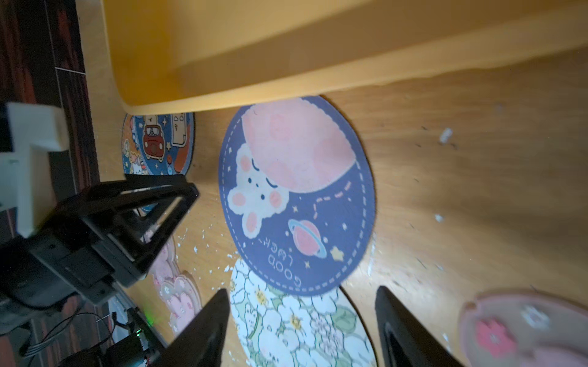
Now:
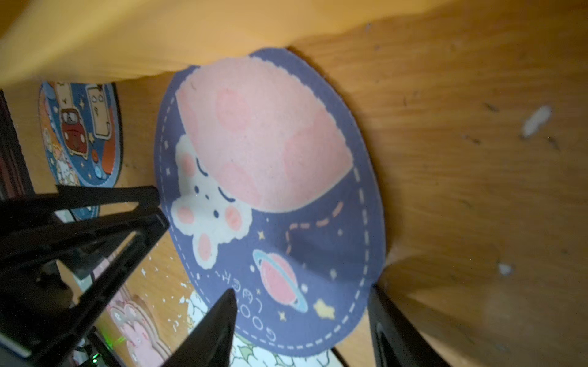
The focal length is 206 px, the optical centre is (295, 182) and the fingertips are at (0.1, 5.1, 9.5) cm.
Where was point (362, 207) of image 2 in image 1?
[361, 183]
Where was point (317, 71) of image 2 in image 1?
[334, 106]
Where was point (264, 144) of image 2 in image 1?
[300, 148]
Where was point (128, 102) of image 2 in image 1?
[203, 121]
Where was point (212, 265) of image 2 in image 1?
[257, 234]
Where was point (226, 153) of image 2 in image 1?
[273, 155]
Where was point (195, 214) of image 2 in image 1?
[247, 198]
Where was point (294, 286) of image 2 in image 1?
[318, 240]
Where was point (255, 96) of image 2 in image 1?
[296, 120]
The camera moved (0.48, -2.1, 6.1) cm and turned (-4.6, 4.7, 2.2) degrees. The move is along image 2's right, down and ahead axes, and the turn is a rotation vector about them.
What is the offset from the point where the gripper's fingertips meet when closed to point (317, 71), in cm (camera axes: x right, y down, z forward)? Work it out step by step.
In image 1: (334, 106)
Lens distortion: small, but non-square pixels can throw off triangulation
Depth by eye ≈ 8.6 cm
Right of the camera ≈ 0.9 cm
Down from the camera ≈ -4.3 cm
Offset = (right, down, depth) − fingertips = (0.9, -4.3, 8.6) − (0.1, 5.1, 9.5) = (0.8, -9.4, -0.9) cm
Between the fingers? no
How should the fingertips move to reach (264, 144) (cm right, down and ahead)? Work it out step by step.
In image 1: (300, 148)
Lens distortion: small
With the camera's turn undone = (300, 148) rotated by (4.6, -4.7, -2.2) degrees = (281, 131)
Parallax in x = 281 − 264 = 17 px
Pixels from centre = 281 − 295 = -14 px
Depth = (focal length × move right − pixels from centre × move ahead) ÷ parallax = (206 × 0.48 − (-14) × 6.1) ÷ 17 = (98.88 − (-85.4)) ÷ 17 = 184.28 ÷ 17 = 10.8 cm
Right of the camera = (x − centre x) × depth ÷ focal length = (264 − 295) × 10.8 ÷ 206 = -1.6 cm
Down from the camera = (y − centre y) × depth ÷ focal length = (144 − 182) × 10.8 ÷ 206 = -2.0 cm
Offset = (right, down, depth) − fingertips = (-1.6, -2.0, 10.8) − (0.1, 5.1, 9.5) = (-1.7, -7.1, 1.3) cm
Between the fingers? no
